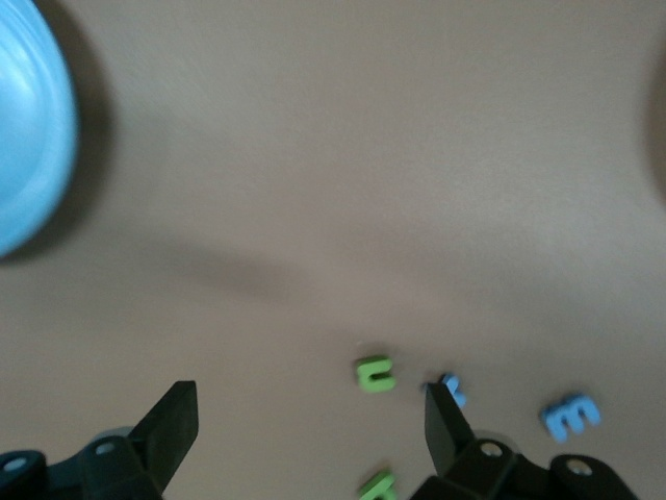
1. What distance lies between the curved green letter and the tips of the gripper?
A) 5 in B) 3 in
A
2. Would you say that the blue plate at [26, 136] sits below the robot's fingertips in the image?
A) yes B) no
B
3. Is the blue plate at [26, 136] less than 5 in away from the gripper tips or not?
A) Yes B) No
B
